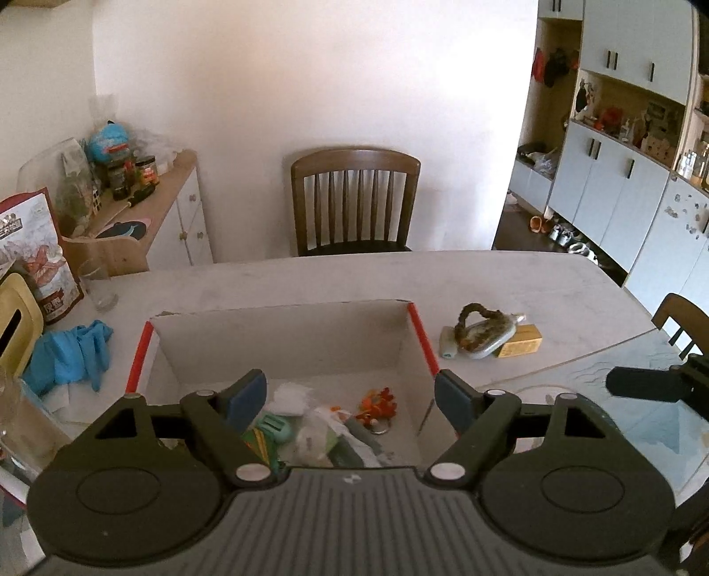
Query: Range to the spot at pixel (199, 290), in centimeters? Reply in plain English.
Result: The spot at pixel (199, 290) is at a depth of 50.0 cm.
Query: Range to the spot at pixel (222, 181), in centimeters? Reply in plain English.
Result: The spot at pixel (222, 181) is at a depth of 106.0 cm.
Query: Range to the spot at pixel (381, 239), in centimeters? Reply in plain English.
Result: The spot at pixel (381, 239) is at a depth of 127.4 cm.
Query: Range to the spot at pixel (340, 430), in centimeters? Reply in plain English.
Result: The spot at pixel (340, 430) is at a depth of 27.9 cm.
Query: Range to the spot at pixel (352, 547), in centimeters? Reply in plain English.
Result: The spot at pixel (352, 547) is at a depth of 3.8 cm.
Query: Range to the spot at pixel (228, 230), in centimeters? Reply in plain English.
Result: The spot at pixel (228, 230) is at a depth of 118.3 cm.
